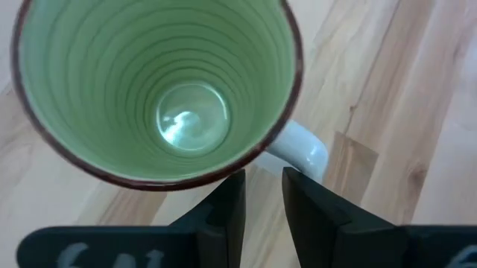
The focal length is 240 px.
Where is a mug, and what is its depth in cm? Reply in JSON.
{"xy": [158, 81], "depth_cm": 14.2}
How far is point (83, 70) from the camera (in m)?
0.09
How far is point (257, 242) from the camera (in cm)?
16.9
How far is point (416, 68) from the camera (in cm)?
21.1
